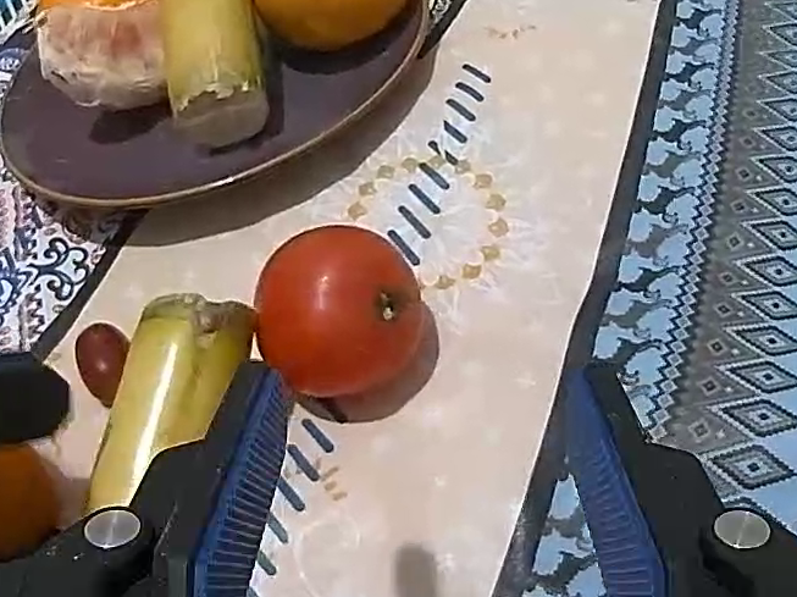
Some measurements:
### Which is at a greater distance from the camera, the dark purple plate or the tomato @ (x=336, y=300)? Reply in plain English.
Between the dark purple plate and the tomato @ (x=336, y=300), the one lying at greater depth is the dark purple plate.

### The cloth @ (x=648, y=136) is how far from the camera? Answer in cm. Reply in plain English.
The camera sees the cloth @ (x=648, y=136) at a depth of 25.9 cm.

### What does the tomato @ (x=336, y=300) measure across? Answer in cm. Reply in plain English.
Edge to edge, the tomato @ (x=336, y=300) spans 4.5 cm.

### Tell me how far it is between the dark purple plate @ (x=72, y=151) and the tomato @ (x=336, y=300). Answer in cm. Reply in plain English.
The actual distance between the dark purple plate @ (x=72, y=151) and the tomato @ (x=336, y=300) is close to 15.9 cm.

